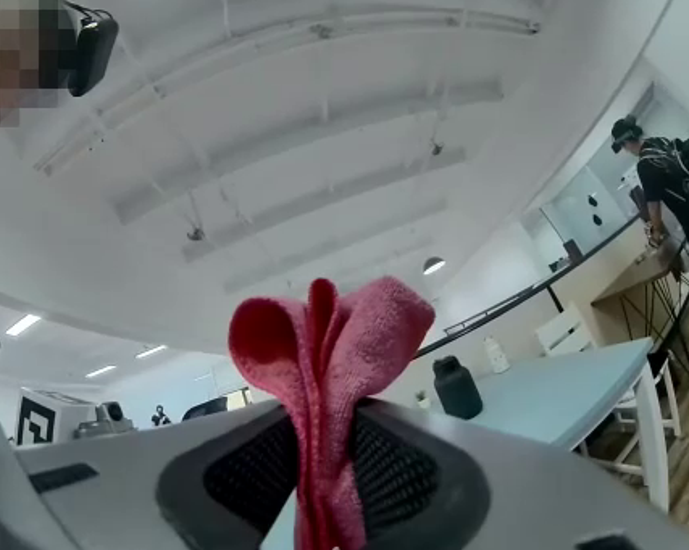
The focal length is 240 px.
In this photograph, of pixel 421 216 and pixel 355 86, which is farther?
pixel 421 216

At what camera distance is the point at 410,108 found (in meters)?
2.75

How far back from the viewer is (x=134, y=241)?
2610 millimetres

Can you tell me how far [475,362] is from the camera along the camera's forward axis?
3.779 ft

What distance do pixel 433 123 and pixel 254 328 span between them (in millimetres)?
4163

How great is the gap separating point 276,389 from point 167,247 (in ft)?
13.14

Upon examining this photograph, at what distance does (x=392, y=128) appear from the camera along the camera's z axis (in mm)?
3097

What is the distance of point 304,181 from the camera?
3443 mm

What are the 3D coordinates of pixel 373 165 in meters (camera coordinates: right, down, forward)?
(0.481, -1.773, 3.729)

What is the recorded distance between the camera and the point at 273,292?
5328 millimetres

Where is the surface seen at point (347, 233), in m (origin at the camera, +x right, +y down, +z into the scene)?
(0.071, -0.886, 5.088)

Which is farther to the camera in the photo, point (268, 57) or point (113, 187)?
point (113, 187)

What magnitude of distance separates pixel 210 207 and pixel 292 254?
221.4cm

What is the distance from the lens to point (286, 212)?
379.6 centimetres

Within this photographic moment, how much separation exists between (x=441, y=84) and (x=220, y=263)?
14.700 feet

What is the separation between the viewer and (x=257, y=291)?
5042 millimetres

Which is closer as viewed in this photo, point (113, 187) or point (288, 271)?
point (113, 187)

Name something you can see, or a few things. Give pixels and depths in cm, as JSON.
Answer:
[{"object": "folded tuft", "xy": [329, 336], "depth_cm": 10.0}, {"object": "kettle", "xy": [457, 387], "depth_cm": 73.3}]
